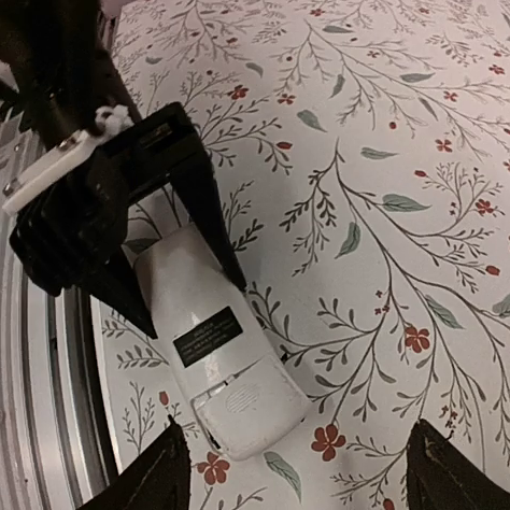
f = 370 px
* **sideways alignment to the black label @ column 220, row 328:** 0.038 m to the left.
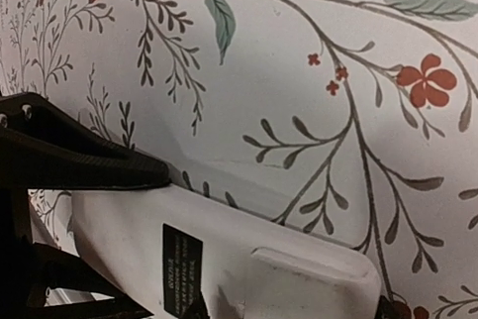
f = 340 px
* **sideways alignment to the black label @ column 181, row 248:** 0.034 m to the left.
